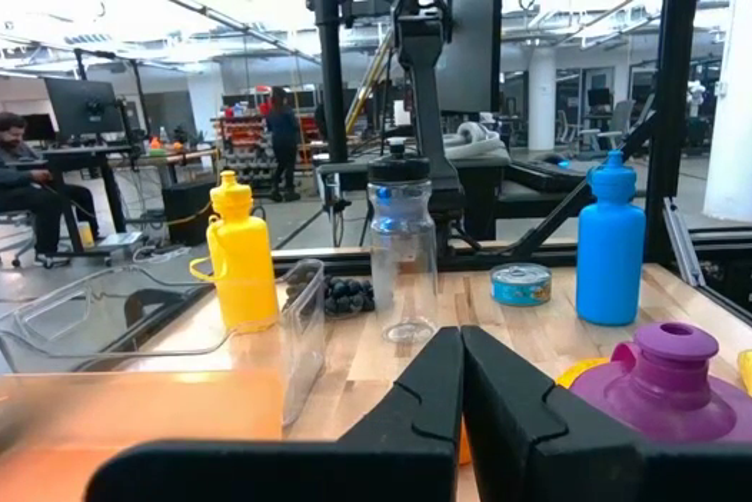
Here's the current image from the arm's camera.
Prompt: Looking from the camera, on which side of the black lid would you fail to find the purple bottle at x=695, y=402, right or left?
[A] left
[B] right
Response: A

Prompt: If the black lid got shoved toward the purple bottle at x=695, y=402, would it move to the right from the camera's view?
[A] yes
[B] no
Response: A

Prompt: Suppose you skip the black lid except when it is nearer the camera than the purple bottle at x=695, y=402. Do you skip the black lid?
[A] no
[B] yes
Response: B

Prompt: Judging sizes from this photo as if everything were the same distance away, would you overestimate or underestimate the size of the black lid relative to the purple bottle at x=695, y=402?
[A] underestimate
[B] overestimate
Response: A

